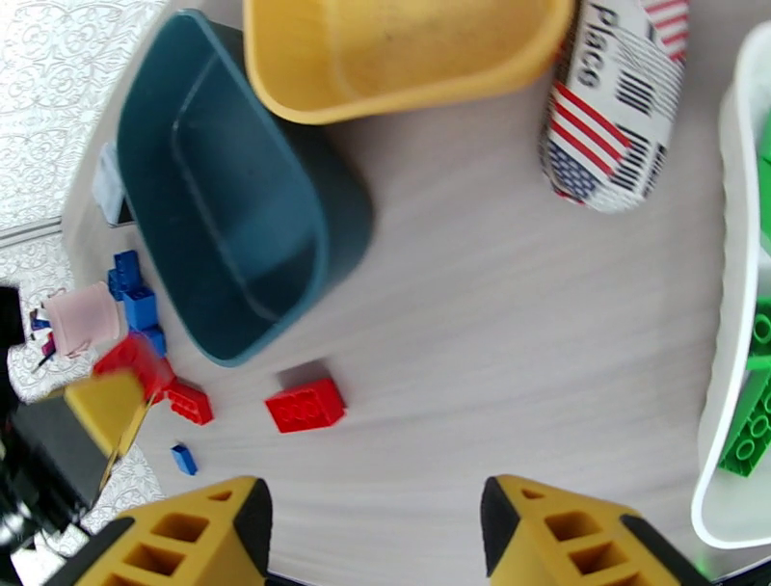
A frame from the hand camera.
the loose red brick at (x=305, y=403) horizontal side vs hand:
Left
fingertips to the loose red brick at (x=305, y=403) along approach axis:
164 mm
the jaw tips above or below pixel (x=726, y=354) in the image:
Below
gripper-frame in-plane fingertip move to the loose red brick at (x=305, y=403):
58 mm to the left; 117 mm down
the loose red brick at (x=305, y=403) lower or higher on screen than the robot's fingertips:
Higher
